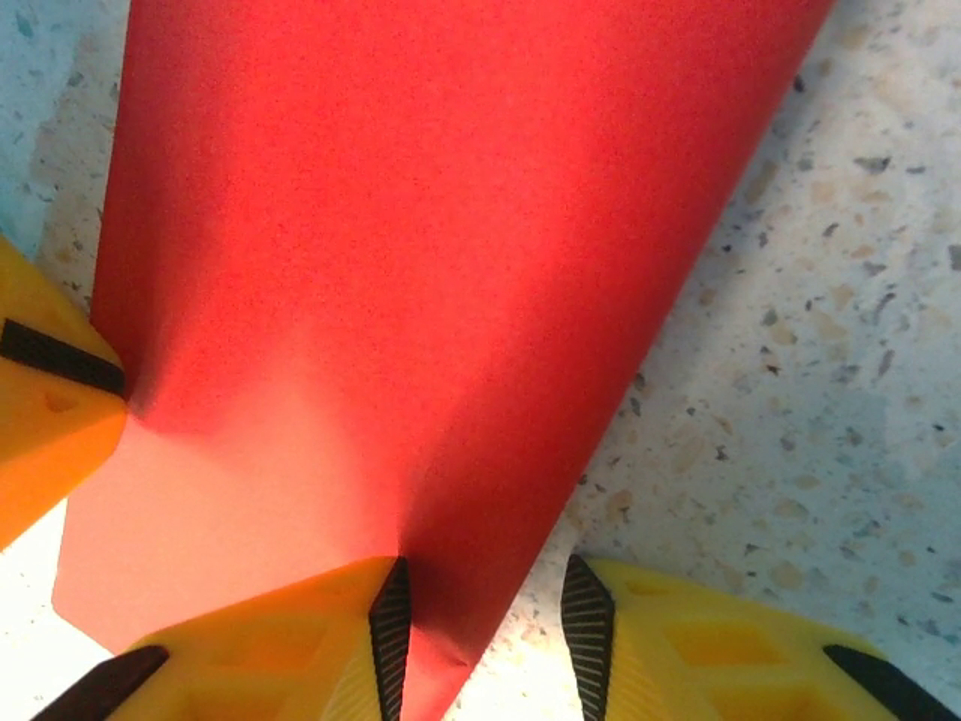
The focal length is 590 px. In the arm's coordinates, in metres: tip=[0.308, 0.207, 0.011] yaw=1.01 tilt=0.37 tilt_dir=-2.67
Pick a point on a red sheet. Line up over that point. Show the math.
Red sheet: at (406, 229)
Spot straight below the gripper: (494, 578)
Offset right in the picture ≈ -0.013 m
Offset up in the picture ≈ 0.054 m
Picture right, in the arm's axes = (cos(yaw), sin(yaw)) = (cos(1.01), sin(1.01)) = (0.532, 0.847)
Picture up, in the arm's axes = (-sin(yaw), cos(yaw)) = (-0.847, 0.532)
Move = offset right × picture right + offset up × picture up = -0.013 × (0.532, 0.847) + 0.054 × (-0.847, 0.532) = (-0.053, 0.018) m
New position = tip + move = (0.308, 0.207) + (-0.053, 0.018) = (0.255, 0.225) m
Length of the move = √((-0.053)² + 0.018²) = 0.056 m
Already lined up (within 0.02 m)? 0.056 ≥ 0.02, so no
